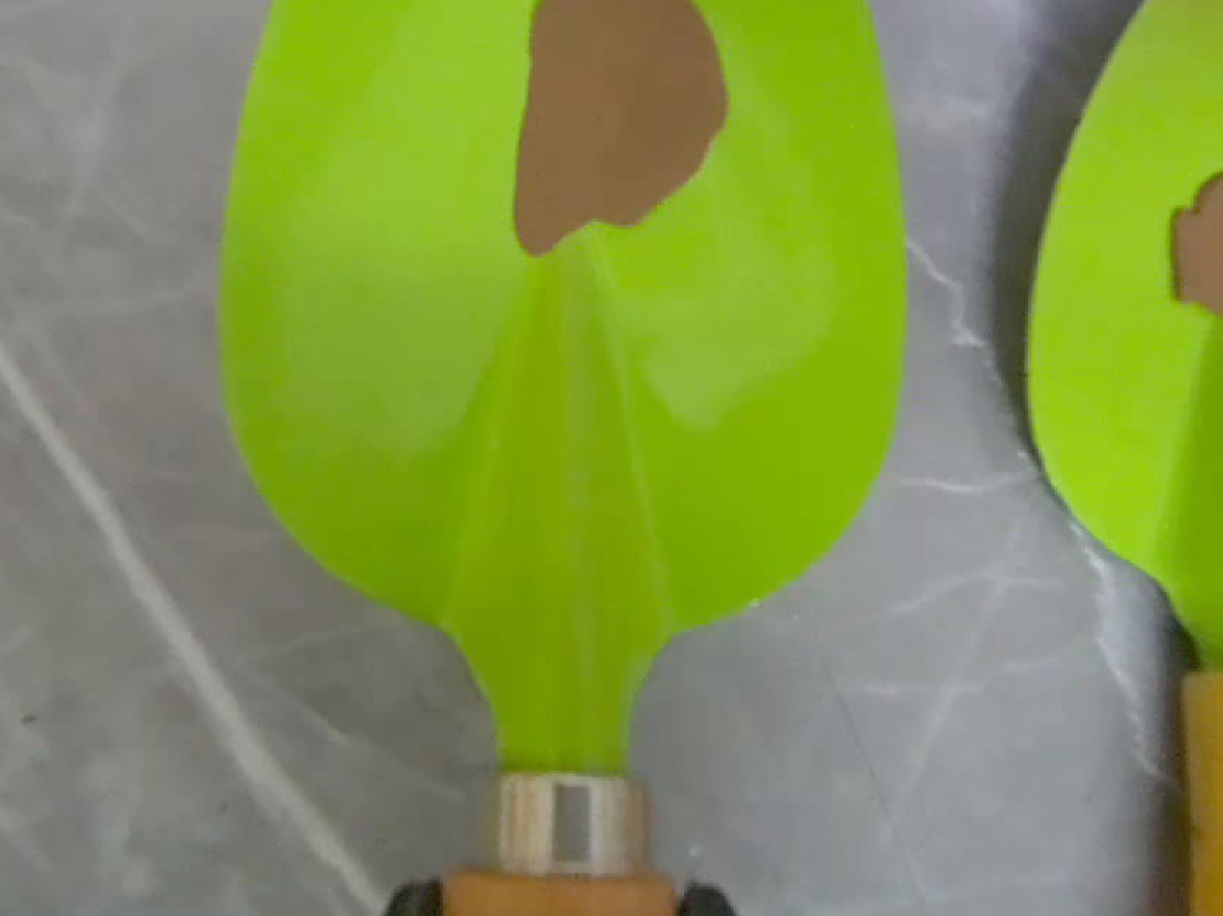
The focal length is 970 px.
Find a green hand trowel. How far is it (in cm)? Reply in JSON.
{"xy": [562, 225], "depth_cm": 10.4}
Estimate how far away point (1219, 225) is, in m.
0.140
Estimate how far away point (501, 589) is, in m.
0.097
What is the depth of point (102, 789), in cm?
12.3
